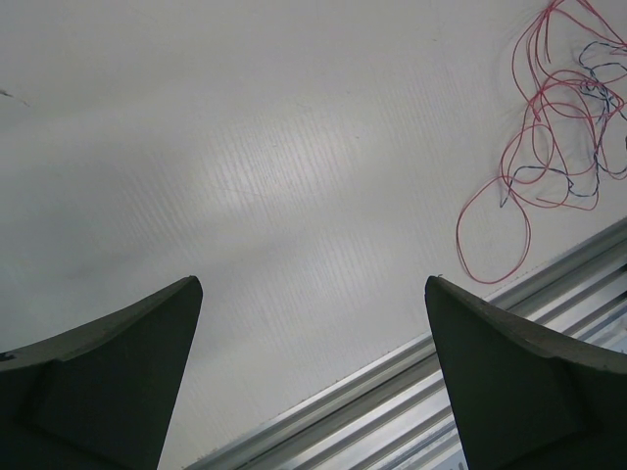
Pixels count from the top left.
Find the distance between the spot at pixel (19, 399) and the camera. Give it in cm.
About 6.0 centimeters
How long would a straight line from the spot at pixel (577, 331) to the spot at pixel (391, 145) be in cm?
About 29.0 centimeters
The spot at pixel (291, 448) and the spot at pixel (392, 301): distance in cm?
About 14.4 centimeters
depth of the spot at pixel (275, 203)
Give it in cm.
About 27.5 centimeters
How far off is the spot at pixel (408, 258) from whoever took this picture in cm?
About 31.7 centimeters
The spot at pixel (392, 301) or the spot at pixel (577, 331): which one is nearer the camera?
The spot at pixel (392, 301)
